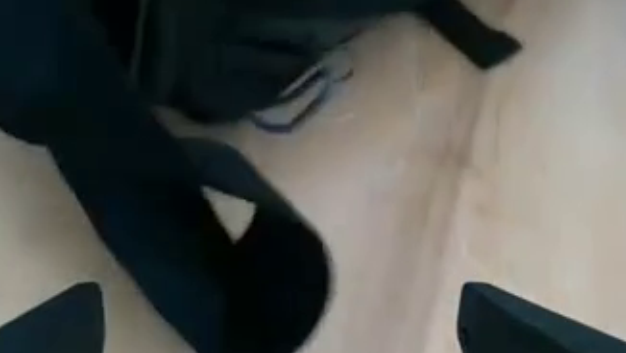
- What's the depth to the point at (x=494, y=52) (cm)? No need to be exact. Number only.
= 31
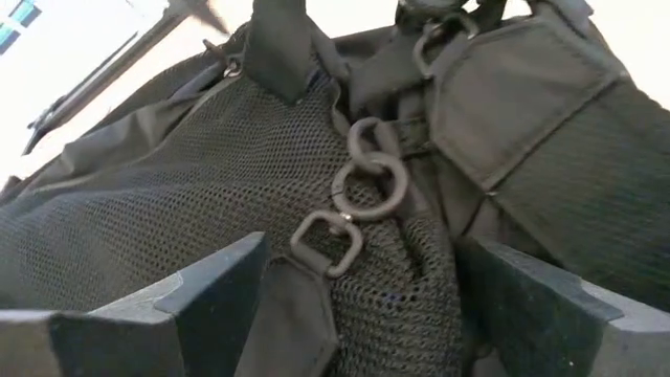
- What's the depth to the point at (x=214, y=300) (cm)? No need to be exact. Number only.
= 7
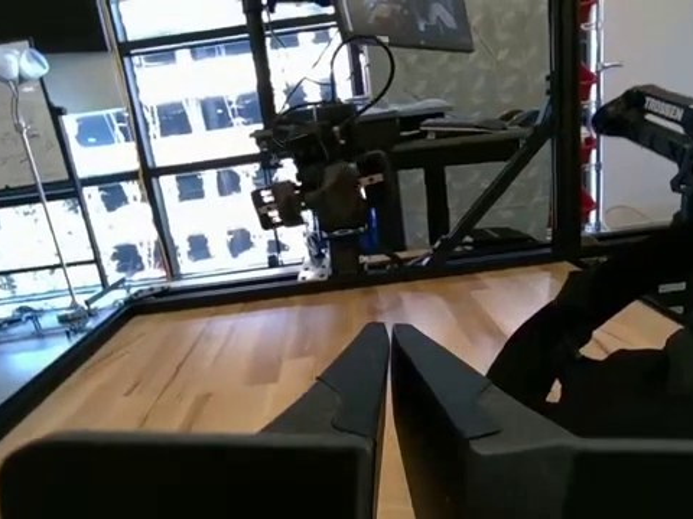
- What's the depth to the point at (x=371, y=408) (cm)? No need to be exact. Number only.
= 6
